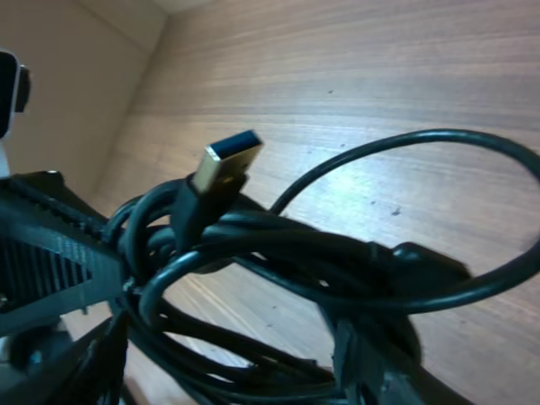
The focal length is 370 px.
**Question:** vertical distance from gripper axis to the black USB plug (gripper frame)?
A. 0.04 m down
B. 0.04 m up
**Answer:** B

